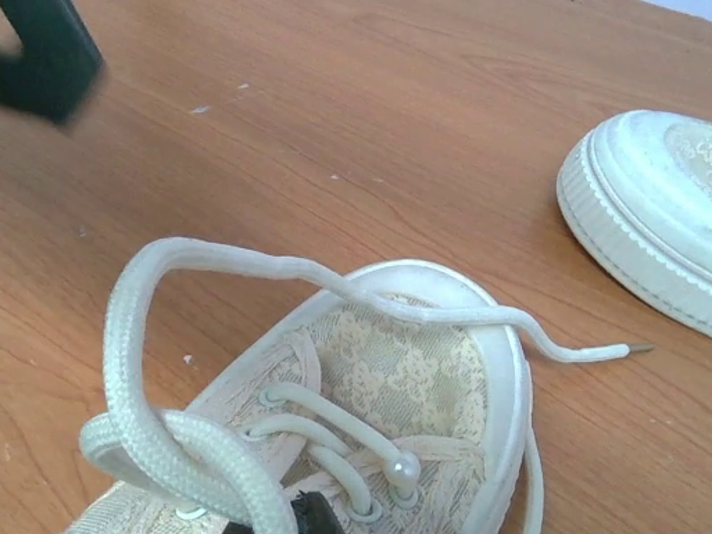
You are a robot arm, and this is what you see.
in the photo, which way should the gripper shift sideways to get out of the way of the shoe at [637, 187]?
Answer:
left
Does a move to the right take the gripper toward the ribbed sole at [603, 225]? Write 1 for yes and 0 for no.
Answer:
1
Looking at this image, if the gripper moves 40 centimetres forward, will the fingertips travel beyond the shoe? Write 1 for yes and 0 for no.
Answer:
1
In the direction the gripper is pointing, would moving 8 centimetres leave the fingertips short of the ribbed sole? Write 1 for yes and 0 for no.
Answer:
1
